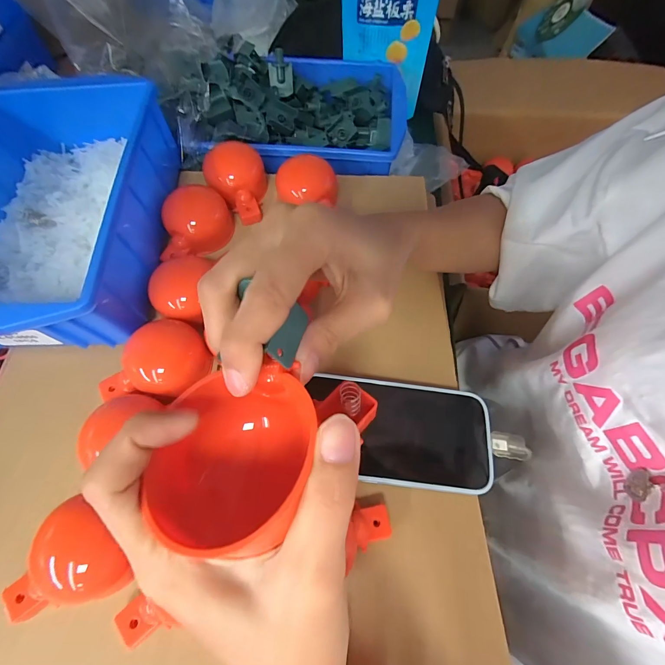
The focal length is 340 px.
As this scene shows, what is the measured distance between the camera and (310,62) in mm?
431

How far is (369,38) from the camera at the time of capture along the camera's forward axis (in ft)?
1.422

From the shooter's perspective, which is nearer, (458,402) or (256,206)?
(458,402)

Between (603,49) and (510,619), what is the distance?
1.623 metres

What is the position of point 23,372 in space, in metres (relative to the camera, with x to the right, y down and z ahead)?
(-0.250, 0.032, 0.277)

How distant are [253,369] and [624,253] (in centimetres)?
24.1

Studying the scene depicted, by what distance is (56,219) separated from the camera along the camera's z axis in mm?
315

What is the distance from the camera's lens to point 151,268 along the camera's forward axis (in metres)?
0.301

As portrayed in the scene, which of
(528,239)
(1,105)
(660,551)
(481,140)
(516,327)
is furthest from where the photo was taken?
(481,140)

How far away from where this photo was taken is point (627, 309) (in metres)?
0.198

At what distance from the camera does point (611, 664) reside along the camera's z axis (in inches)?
8.16

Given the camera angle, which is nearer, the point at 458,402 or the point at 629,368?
the point at 629,368

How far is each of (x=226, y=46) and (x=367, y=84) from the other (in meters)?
0.333

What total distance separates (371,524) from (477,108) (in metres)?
0.734

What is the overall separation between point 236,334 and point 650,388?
0.682 ft

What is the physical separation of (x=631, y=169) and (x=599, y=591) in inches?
9.60

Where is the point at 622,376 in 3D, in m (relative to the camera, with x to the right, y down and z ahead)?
(0.159, 0.024, 0.188)

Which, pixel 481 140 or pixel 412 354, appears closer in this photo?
pixel 412 354

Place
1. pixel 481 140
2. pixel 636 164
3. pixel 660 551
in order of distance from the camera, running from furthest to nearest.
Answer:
1. pixel 481 140
2. pixel 636 164
3. pixel 660 551

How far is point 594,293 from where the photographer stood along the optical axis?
0.785 ft

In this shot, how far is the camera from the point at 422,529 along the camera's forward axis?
241 mm

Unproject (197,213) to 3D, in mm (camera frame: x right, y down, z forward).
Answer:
(-126, -112, 321)

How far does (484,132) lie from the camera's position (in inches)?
26.02
